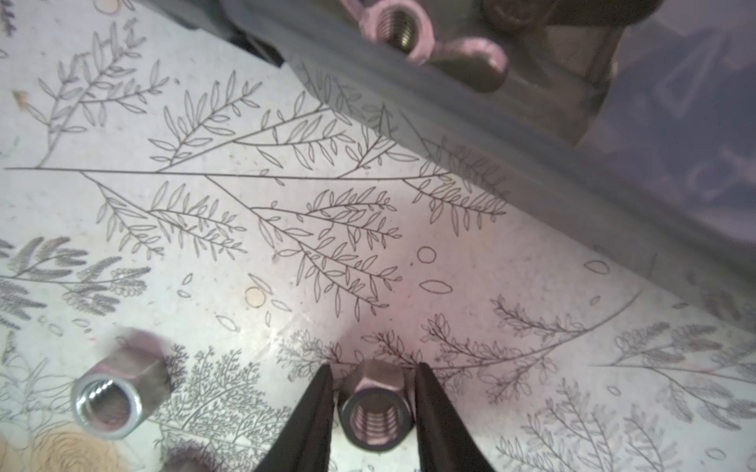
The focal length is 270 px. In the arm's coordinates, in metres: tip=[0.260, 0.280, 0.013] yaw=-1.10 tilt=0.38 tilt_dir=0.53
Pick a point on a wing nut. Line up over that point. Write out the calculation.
Wing nut: pixel (408, 28)
Where the gripper would land: (375, 382)
Error right in the image ≈ 0.008 m
Error up in the image ≈ 0.102 m
Image right, in the arm's axes = (cos(yaw), sin(yaw)) = (cos(-1.10), sin(-1.10)) = (0.454, -0.891)
Image up, in the arm's axes = (-sin(yaw), cos(yaw)) = (0.891, 0.454)
Move = error right * image right + error up * image up = 0.008 * (0.454, -0.891) + 0.102 * (0.891, 0.454) = (0.095, 0.039) m
Goal = tip + move = (0.260, 0.280) + (0.095, 0.039) = (0.355, 0.319) m
Length of the move = sqrt(0.095^2 + 0.039^2) = 0.103 m
Lined up already (within 0.02 m)? 0.103 >= 0.02, so no
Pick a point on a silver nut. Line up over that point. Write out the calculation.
Silver nut: pixel (374, 412)
Where the gripper would land: (375, 382)
Error right in the image ≈ 0.000 m
Error up in the image ≈ -0.010 m
Image right, in the arm's axes = (cos(yaw), sin(yaw)) = (cos(-1.10), sin(-1.10)) = (0.454, -0.891)
Image up, in the arm's axes = (-sin(yaw), cos(yaw)) = (0.891, 0.454)
Move = error right * image right + error up * image up = 0.000 * (0.454, -0.891) + (-0.010) * (0.891, 0.454) = (-0.009, -0.005) m
Goal = tip + move = (0.260, 0.280) + (-0.009, -0.005) = (0.251, 0.275) m
Length of the move = sqrt((-0.009)^2 + (-0.005)^2) = 0.010 m
Lined up already (within 0.02 m)? 0.010 < 0.02, so yes
